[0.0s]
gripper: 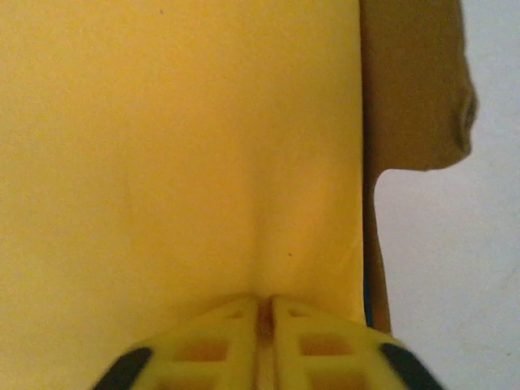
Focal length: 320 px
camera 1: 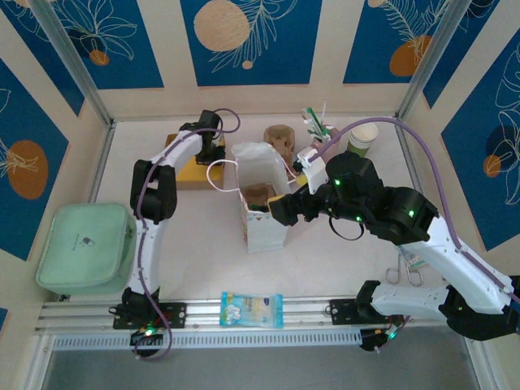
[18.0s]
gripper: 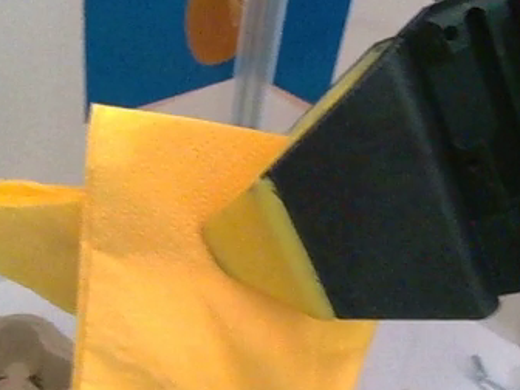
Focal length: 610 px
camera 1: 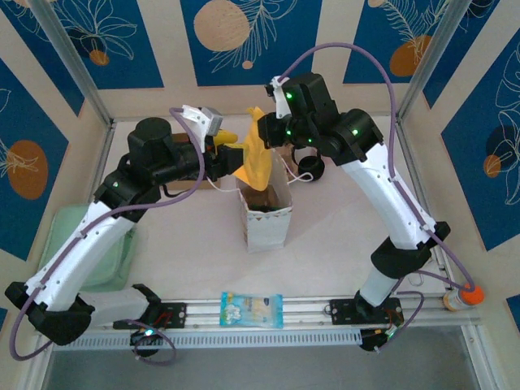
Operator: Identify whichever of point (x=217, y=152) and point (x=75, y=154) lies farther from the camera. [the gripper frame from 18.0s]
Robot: point (x=75, y=154)
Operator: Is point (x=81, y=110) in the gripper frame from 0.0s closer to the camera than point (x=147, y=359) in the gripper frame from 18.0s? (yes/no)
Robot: yes
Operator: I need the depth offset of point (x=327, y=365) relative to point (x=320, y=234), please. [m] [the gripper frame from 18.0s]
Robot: 0.025 m
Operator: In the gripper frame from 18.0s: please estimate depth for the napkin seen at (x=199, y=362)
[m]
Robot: 0.156 m
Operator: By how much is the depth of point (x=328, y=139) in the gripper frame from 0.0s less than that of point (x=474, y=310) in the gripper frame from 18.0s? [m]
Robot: 0.025 m
